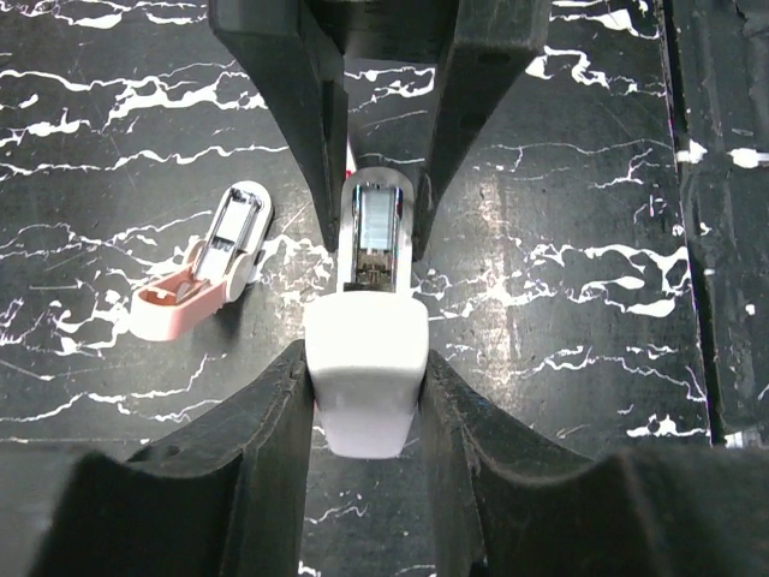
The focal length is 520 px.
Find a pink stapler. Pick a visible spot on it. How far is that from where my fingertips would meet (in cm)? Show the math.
Where the fingertips would meet: at (366, 355), depth ≈ 14.9 cm
Pink stapler: at (202, 283), depth ≈ 25.7 cm
Ahead = object depth - fingertip depth = 25.7 - 14.9 = 10.8 cm
Right of the fingertips ≈ -8.3 cm
Down from the fingertips ≈ -2.3 cm
Total distance = sqrt(ahead^2 + right^2 + down^2) = sqrt(10.8^2 + (-8.3)^2 + (-2.3)^2) = 13.8 cm
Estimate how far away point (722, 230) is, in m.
0.296
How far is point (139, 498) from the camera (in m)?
0.044
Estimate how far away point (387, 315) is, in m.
0.125
